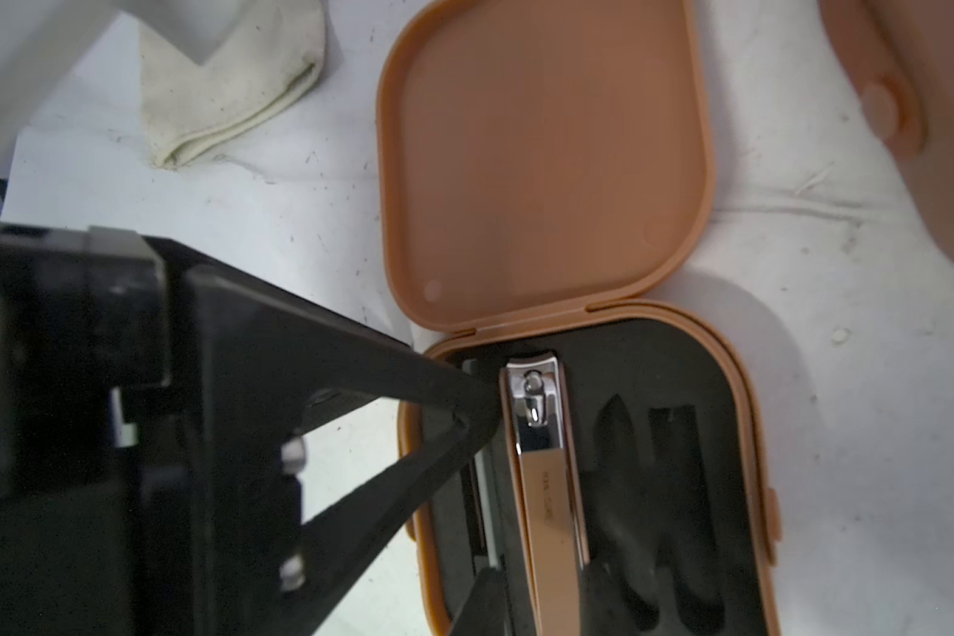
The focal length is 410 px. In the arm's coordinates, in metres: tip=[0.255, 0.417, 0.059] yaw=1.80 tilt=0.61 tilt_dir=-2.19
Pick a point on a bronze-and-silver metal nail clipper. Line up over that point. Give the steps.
Bronze-and-silver metal nail clipper: pixel (550, 499)
Going straight down, the gripper lands at: (572, 549)
Error right in the picture ≈ -0.006 m
Error up in the picture ≈ 0.013 m
Picture right, in the arm's axes = (cos(yaw), sin(yaw)) = (cos(1.80), sin(1.80)) = (-0.227, 0.974)
Picture up, in the arm's axes = (-sin(yaw), cos(yaw)) = (-0.974, -0.227)
Move = error right × picture right + error up × picture up = -0.006 × (-0.227, 0.974) + 0.013 × (-0.974, -0.227) = (-0.011, -0.009) m
Target = tip + move = (0.255, 0.417) + (-0.011, -0.009) = (0.244, 0.408) m
Distance to move = √((-0.011)² + (-0.009)²) = 0.014 m
Lined up before moving (within 0.02 m)? 0.014 < 0.02, so yes
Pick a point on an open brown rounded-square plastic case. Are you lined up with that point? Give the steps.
Open brown rounded-square plastic case: pixel (758, 441)
Going straight down, the gripper lands at: (572, 549)
Error right in the picture ≈ 0.046 m
Error up in the picture ≈ 0.031 m
Picture right, in the arm's axes = (cos(yaw), sin(yaw)) = (cos(1.80), sin(1.80)) = (-0.227, 0.974)
Picture up, in the arm's axes = (-sin(yaw), cos(yaw)) = (-0.974, -0.227)
Move = error right × picture right + error up × picture up = 0.046 × (-0.227, 0.974) + 0.031 × (-0.974, -0.227) = (-0.041, 0.038) m
Target = tip + move = (0.255, 0.417) + (-0.041, 0.038) = (0.214, 0.455) m
Distance to move = √((-0.041)² + 0.038²) = 0.056 m
Lined up (within 0.02 m)? 0.056 ≥ 0.02, so no
